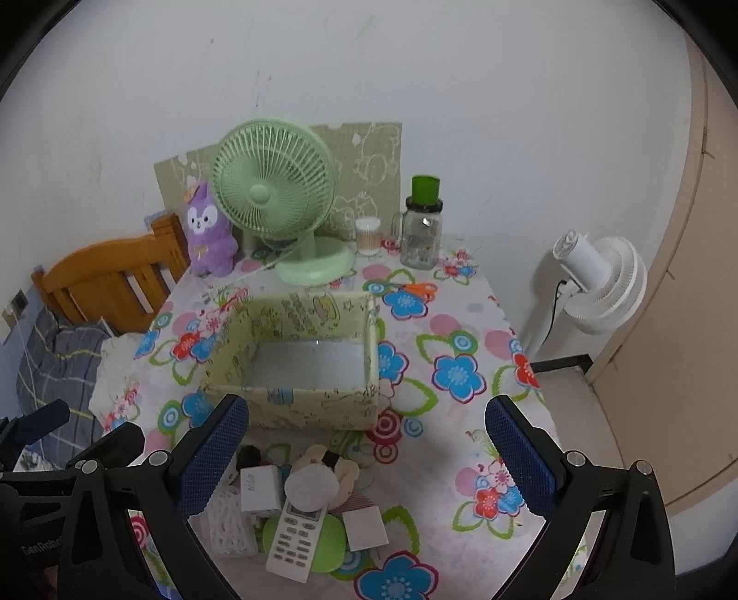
With the point at <572, 235> as zero, what's the depth of the point at <560, 303>? (Unit: inches) Number only.
Answer:
3.8
With the point at <534, 136> as zero, what's the depth of the point at <583, 390>? (Unit: inches) Number only.
Answer:
23.9
With the point at <580, 202> as zero, what's the depth of the point at <542, 306>? (Unit: inches) Number only.
Answer:
11.0
